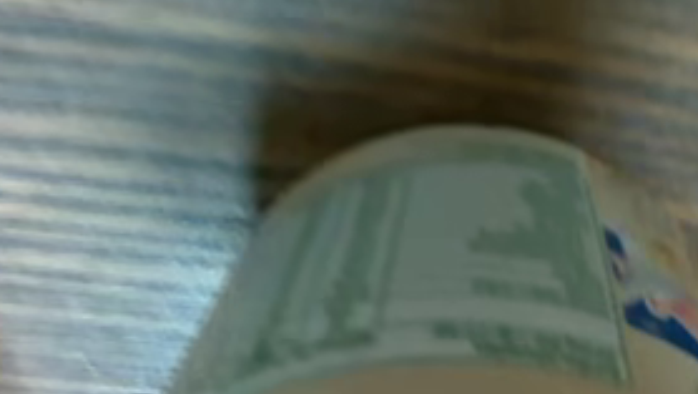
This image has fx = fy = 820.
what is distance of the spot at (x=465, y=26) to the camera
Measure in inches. 3.9 in
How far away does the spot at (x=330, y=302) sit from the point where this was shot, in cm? 7.6 cm
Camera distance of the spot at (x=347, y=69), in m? 0.105 m
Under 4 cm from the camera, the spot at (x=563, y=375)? no
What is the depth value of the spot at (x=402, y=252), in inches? 3.1 in
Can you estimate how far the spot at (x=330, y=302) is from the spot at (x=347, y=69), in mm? 39 mm
